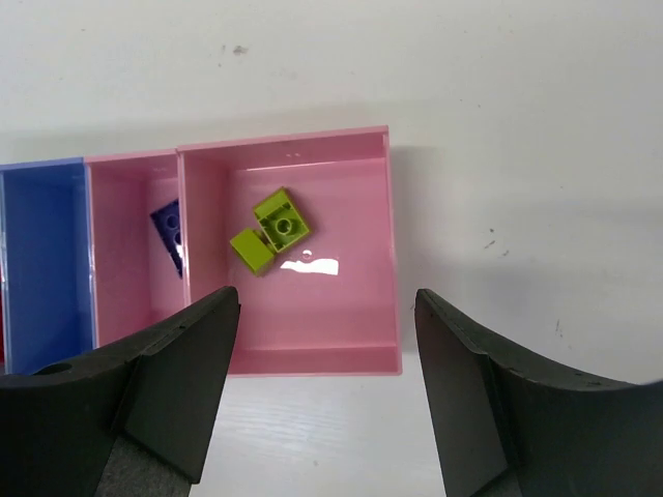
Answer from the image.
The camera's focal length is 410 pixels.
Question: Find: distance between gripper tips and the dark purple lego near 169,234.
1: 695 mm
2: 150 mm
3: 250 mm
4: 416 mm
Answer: 3

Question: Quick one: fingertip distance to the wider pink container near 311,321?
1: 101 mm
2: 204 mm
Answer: 2

